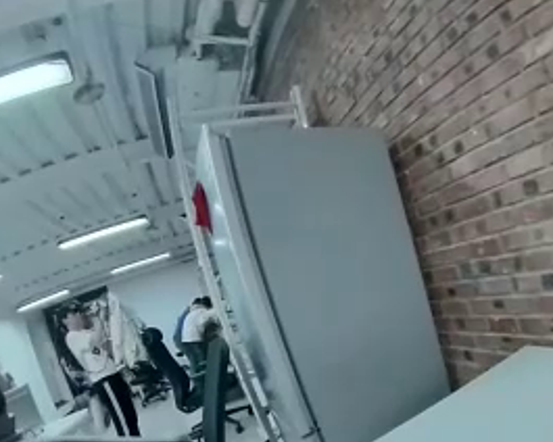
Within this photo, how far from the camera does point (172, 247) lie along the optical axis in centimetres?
447.0

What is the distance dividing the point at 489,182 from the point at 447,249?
259 millimetres

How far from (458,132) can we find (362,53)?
56.8cm

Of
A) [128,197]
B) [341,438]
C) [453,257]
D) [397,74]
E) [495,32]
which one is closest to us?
[495,32]

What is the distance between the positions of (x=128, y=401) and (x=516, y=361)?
127.14 inches

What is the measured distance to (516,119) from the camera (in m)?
0.597

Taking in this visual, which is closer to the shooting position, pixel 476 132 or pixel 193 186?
pixel 476 132

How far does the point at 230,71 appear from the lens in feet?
7.156

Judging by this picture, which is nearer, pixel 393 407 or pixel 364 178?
pixel 393 407

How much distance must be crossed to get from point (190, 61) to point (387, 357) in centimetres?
200.4

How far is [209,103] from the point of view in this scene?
2.444 metres

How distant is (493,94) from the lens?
650mm

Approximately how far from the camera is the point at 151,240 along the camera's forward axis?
14.392ft

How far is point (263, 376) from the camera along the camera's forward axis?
90.9 cm

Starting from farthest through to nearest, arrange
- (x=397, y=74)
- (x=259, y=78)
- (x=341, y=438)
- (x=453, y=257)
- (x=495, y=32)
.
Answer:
(x=259, y=78) > (x=397, y=74) > (x=453, y=257) > (x=341, y=438) > (x=495, y=32)

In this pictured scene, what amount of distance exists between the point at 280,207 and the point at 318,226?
10.9 cm

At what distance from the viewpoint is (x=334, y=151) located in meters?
0.934

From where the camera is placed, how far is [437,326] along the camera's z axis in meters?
0.946

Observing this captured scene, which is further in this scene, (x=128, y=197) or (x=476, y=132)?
(x=128, y=197)

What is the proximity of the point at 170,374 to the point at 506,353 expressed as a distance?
2719mm

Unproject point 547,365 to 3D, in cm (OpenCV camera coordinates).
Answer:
(54.6, 27.7, 43.6)

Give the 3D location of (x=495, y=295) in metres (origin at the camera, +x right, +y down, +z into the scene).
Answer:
(0.575, 0.174, 0.691)

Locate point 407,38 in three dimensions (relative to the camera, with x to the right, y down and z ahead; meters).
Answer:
(0.352, -0.586, 0.916)
